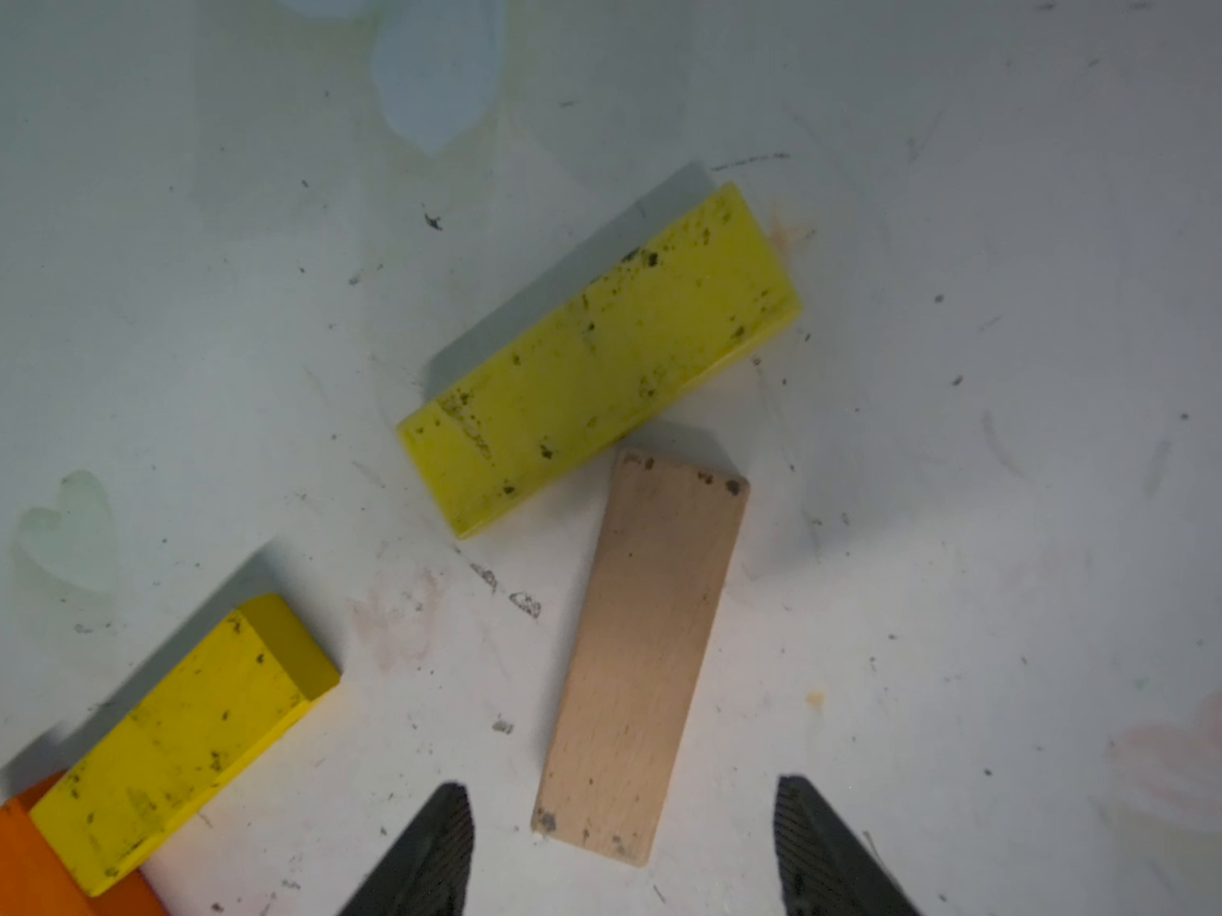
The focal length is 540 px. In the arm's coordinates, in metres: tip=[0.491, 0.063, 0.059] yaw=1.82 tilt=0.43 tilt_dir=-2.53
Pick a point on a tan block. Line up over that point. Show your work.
Tan block: at (645, 654)
Where the gripper would land: (634, 718)
Gap right in the picture: about 0.002 m
Gap up in the picture: about 0.014 m
Picture right, in the arm's axes = (cos(yaw), sin(yaw)) = (cos(1.82), sin(1.82)) = (-0.247, 0.969)
Picture up, in the arm's axes = (-sin(yaw), cos(yaw)) = (-0.969, -0.247)
Move = gap right * picture right + gap up * picture up = 0.002 * (-0.247, 0.969) + 0.014 * (-0.969, -0.247) = (-0.014, -0.002) m
New position = tip + move = (0.491, 0.063) + (-0.014, -0.002) = (0.477, 0.061) m
Distance to move = sqrt((-0.014)^2 + (-0.002)^2) = 0.014 m
Lined up before the move (within 0.02 m)? 0.014 < 0.02, so yes
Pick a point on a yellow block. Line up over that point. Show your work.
Yellow block: at (599, 355)
Where the gripper would land: (634, 718)
Gap right in the picture: about -0.008 m
Gap up in the picture: about 0.077 m
Picture right, in the arm's axes = (cos(yaw), sin(yaw)) = (cos(1.82), sin(1.82)) = (-0.247, 0.969)
Picture up, in the arm's axes = (-sin(yaw), cos(yaw)) = (-0.969, -0.247)
Move = gap right * picture right + gap up * picture up = -0.008 * (-0.247, 0.969) + 0.077 * (-0.969, -0.247) = (-0.073, -0.027) m
New position = tip + move = (0.491, 0.063) + (-0.073, -0.027) = (0.418, 0.036) m
Distance to move = sqrt((-0.073)^2 + (-0.027)^2) = 0.078 m
Lined up before the move (within 0.02 m)? 0.078 >= 0.02, so no
